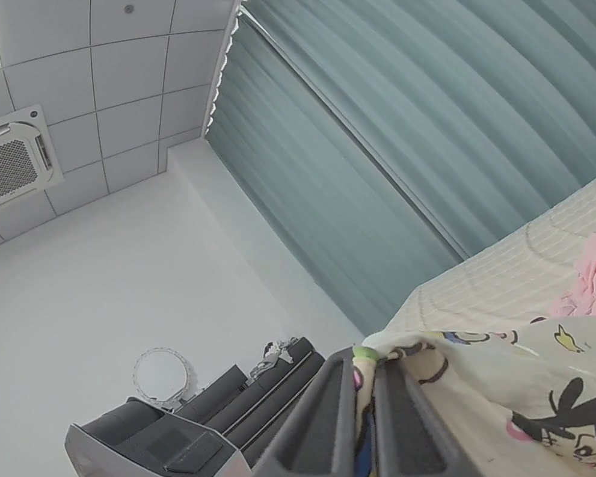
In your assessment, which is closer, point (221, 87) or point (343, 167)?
point (343, 167)

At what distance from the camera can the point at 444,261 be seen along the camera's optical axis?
194.9cm

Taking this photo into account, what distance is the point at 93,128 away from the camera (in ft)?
7.733

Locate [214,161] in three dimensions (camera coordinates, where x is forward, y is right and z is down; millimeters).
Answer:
(3421, -954, -837)

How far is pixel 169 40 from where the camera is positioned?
209.1cm

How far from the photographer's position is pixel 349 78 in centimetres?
178.7

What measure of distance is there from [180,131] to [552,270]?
3421 millimetres

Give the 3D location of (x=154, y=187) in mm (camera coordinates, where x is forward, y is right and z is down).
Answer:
(3466, -1660, -544)

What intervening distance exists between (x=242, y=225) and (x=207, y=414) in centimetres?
175.4

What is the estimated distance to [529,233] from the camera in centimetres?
104.2

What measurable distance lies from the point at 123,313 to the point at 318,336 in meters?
1.843

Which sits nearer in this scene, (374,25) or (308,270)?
(374,25)

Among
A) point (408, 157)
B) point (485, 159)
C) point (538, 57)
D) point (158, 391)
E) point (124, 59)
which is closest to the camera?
point (538, 57)

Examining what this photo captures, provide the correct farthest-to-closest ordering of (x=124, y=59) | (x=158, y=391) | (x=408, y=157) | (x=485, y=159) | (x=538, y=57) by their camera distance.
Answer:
(x=158, y=391) > (x=124, y=59) > (x=408, y=157) > (x=485, y=159) > (x=538, y=57)

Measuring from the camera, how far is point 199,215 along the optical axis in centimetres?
333.9

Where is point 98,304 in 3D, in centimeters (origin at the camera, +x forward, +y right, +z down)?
(276.5, -189.6, 65.8)

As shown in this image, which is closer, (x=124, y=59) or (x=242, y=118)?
(x=124, y=59)

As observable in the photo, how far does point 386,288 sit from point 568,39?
6.976 feet

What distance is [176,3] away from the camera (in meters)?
1.832

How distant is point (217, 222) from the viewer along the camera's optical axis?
312.9 cm

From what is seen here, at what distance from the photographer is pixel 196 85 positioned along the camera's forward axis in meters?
2.728

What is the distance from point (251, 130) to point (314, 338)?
6.626 ft

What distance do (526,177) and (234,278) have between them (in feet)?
9.173
